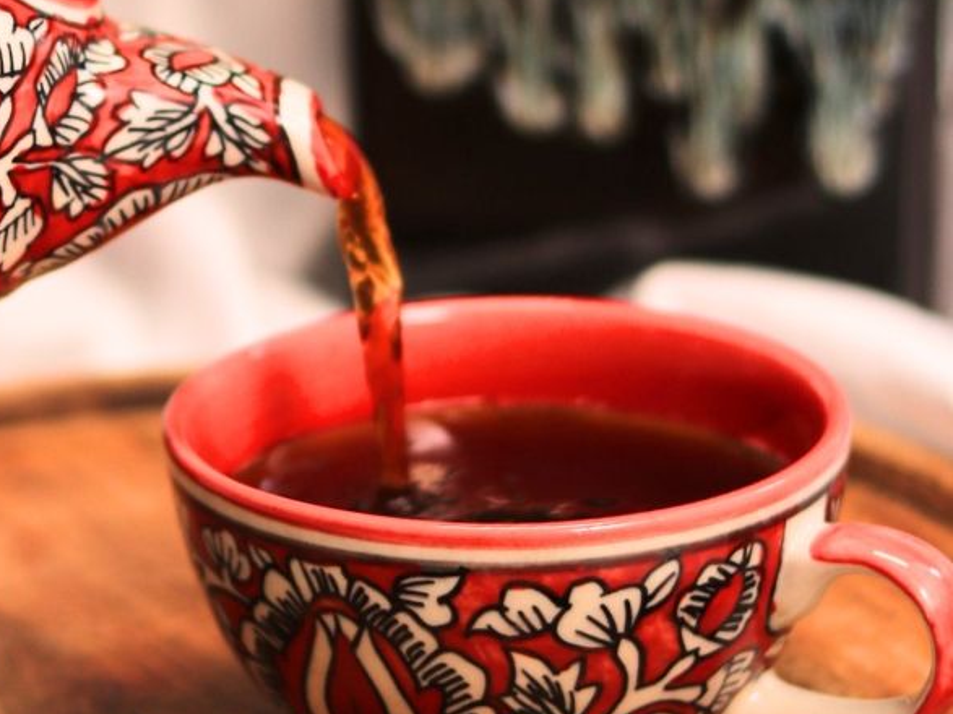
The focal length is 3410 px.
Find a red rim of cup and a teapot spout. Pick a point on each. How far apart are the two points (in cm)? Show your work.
Red rim of cup: at (510, 325), depth ~ 59.8 cm
Teapot spout: at (163, 137), depth ~ 52.9 cm
Difference across the image ~ 6.9 cm
Depth difference = 59.8 - 52.9 = 6.9 cm
Distance = sqrt(difference across the image**2 + depth difference**2) = sqrt(6.9**2 + 6.9**2) = 9.8 cm
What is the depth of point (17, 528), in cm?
67.8
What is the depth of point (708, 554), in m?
0.509
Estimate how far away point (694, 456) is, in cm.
56.5
